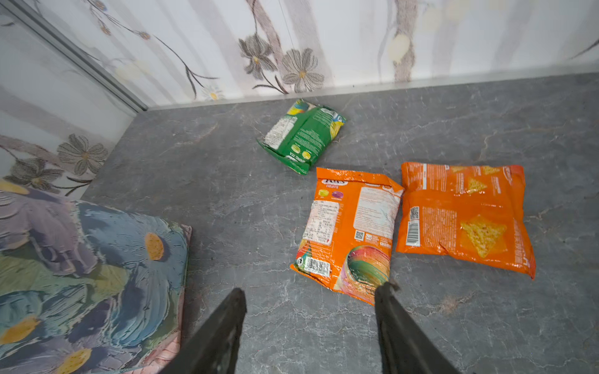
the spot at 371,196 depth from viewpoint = 30.7 cm
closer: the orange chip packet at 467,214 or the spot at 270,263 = the orange chip packet at 467,214
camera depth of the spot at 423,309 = 25.5 cm
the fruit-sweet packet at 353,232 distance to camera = 28.9 cm
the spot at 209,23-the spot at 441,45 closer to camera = the spot at 441,45
